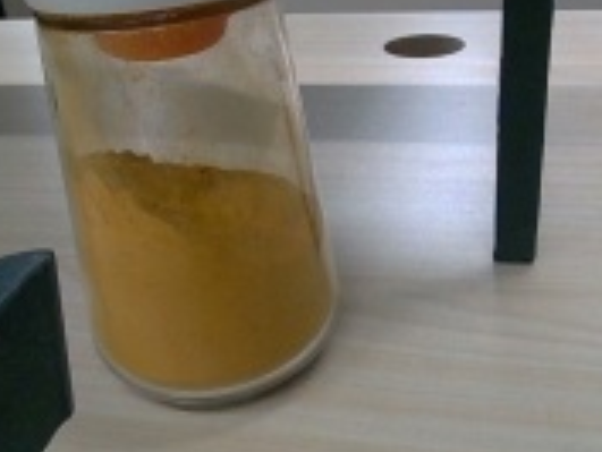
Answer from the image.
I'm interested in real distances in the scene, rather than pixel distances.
Between point [488, 297] and point [301, 151], what's the distance?
=> 10 centimetres.
Depth of point [420, 307] from the viewer?
=> 28 centimetres.
what is distance of point [488, 297] to the camera
=> 28 centimetres.
i need the depth for point [515, 395]
=> 23 centimetres.
distance from point [515, 395] to point [79, 175]?
=> 15 centimetres.
I'd like the distance from the camera to point [321, 276].
=> 25 centimetres.
Which is nearer in depth, point [477, 49] or point [301, 151]?
=> Point [301, 151].
In this picture, how far from the camera is point [79, 175]?
=> 22 centimetres.
